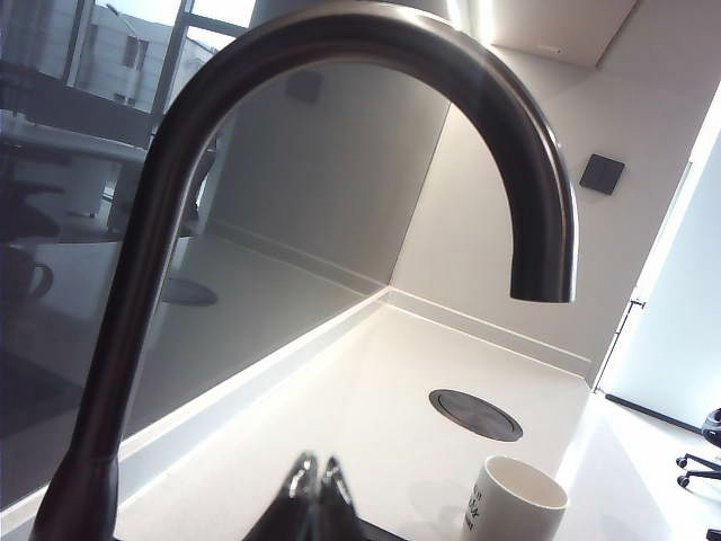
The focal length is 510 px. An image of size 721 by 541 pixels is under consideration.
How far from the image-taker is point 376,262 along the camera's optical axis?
1.191 m

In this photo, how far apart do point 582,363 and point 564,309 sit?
0.146 meters

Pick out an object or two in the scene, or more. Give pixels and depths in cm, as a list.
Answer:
- mug (513,502): 47.9 cm

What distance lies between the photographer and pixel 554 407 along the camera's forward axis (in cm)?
104.4

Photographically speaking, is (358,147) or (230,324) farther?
(358,147)

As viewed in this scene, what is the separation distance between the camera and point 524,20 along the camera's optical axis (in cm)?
112.2

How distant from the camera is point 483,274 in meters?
1.370

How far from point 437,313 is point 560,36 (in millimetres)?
732

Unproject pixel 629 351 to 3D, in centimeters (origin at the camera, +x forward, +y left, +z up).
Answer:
(331.9, -167.2, -51.1)

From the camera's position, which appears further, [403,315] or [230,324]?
[403,315]

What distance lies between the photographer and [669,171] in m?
1.218

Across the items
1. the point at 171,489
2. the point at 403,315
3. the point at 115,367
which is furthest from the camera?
the point at 403,315

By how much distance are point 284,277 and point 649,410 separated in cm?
338.9

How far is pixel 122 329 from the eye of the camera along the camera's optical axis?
0.861ft

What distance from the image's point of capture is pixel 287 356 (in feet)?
2.474

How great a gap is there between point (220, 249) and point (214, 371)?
6.21 inches

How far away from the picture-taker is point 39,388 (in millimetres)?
345

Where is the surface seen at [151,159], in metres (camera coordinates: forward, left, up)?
(0.249, 0.106, 0.055)
